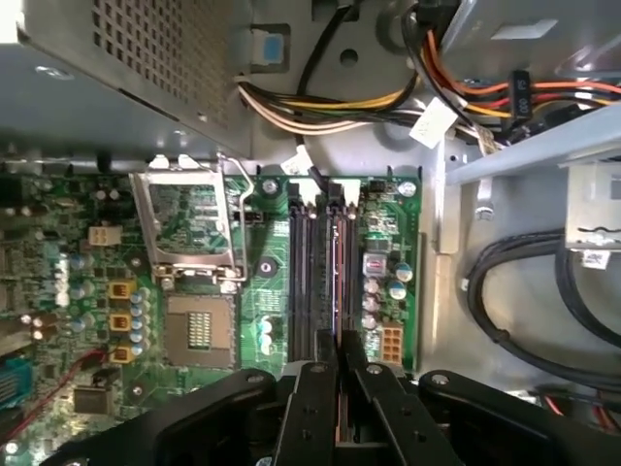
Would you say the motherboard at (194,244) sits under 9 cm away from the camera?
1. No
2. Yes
1
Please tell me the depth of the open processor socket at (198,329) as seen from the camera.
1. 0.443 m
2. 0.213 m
2
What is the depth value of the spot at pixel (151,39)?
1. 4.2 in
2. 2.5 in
1
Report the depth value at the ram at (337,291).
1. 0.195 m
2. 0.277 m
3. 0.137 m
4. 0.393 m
1
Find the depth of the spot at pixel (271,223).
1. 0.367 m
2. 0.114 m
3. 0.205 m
3
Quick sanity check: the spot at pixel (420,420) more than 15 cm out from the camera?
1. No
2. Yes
1
